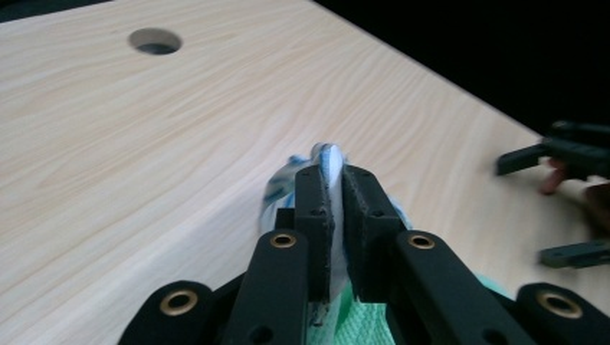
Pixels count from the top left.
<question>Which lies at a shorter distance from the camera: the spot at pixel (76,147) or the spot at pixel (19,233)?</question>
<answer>The spot at pixel (19,233)</answer>
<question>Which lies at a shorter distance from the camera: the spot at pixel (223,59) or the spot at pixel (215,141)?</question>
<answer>The spot at pixel (215,141)</answer>
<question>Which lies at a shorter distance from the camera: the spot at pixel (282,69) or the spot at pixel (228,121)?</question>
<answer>The spot at pixel (228,121)</answer>
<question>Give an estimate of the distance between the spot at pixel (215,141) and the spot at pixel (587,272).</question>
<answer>Roughly 33.6cm</answer>
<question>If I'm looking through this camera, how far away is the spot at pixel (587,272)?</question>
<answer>Roughly 26.7cm</answer>
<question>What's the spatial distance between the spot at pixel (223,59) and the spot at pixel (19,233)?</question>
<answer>Roughly 22.5cm</answer>
